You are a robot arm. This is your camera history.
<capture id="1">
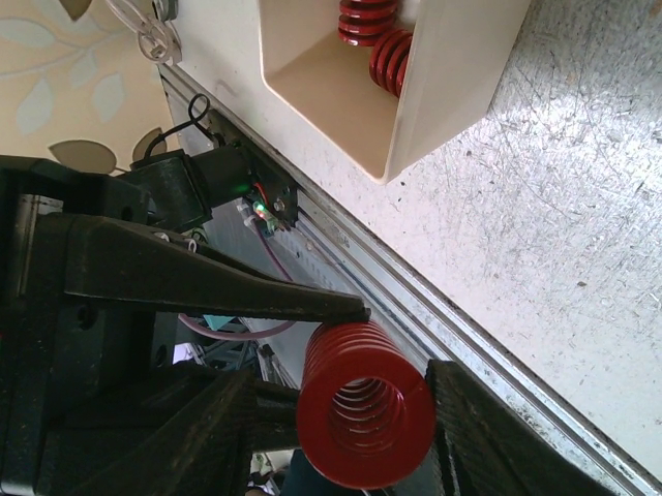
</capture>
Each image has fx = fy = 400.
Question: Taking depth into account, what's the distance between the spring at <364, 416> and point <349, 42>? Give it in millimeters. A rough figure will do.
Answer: 207 mm

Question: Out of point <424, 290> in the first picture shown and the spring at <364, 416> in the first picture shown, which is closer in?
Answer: the spring at <364, 416> in the first picture shown

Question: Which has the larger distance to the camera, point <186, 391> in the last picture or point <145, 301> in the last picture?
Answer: point <186, 391> in the last picture

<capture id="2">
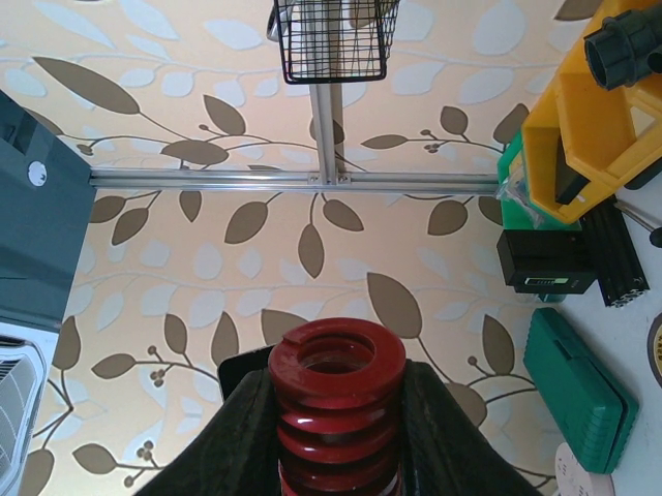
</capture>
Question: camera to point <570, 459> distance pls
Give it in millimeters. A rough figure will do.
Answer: 578 mm

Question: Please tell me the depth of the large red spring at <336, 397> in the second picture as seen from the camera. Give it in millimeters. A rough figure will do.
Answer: 79 mm

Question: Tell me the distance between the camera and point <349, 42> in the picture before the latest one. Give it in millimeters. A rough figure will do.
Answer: 233 mm

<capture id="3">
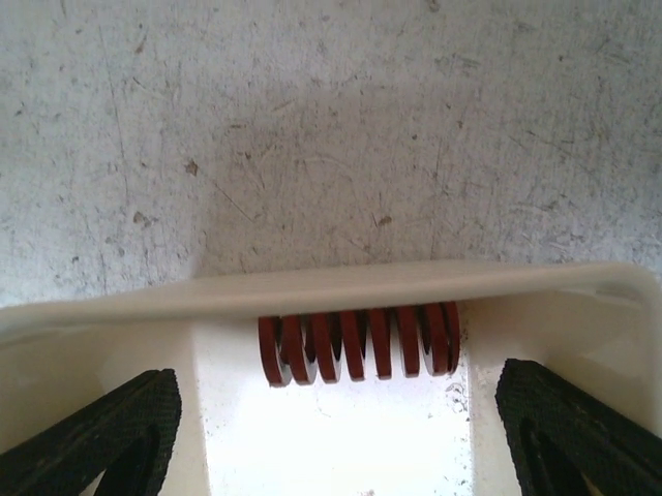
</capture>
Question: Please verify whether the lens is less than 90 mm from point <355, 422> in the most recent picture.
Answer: no

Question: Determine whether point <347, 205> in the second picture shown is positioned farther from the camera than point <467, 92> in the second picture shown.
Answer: yes

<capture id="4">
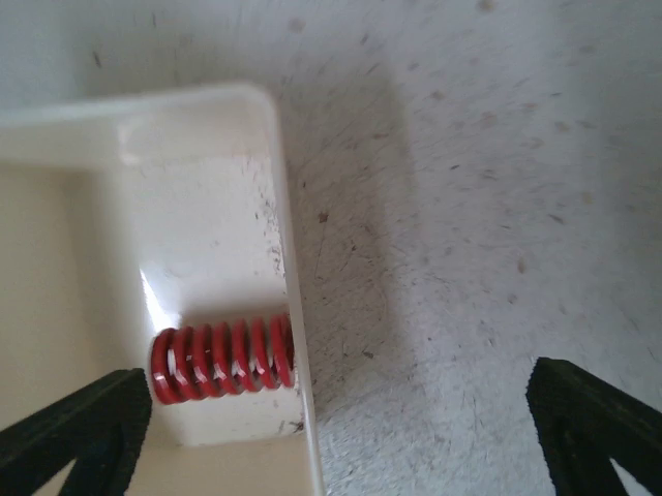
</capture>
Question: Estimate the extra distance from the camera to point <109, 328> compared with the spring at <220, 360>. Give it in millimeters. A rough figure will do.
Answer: 23 mm

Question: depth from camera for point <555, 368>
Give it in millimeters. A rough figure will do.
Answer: 87 mm

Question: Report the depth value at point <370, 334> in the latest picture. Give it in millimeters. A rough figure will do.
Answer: 179 mm

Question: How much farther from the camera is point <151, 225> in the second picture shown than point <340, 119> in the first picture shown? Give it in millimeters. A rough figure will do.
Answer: 615 mm

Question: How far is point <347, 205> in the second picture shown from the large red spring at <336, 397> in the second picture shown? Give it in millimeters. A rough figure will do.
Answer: 755 mm

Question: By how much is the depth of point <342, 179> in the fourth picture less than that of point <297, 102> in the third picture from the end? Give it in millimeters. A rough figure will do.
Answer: 461 mm

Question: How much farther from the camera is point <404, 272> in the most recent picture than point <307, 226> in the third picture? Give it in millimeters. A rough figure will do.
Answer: 46 mm

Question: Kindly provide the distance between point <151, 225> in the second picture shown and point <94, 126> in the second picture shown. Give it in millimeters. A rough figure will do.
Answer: 211 mm

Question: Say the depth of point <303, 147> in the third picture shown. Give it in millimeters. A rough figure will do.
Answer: 127 mm

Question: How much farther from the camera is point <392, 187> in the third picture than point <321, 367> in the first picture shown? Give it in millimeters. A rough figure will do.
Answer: 35 mm

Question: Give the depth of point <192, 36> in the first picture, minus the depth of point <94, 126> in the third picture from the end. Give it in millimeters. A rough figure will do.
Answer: -223 mm

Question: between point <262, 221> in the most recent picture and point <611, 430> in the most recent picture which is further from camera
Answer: point <262, 221> in the most recent picture

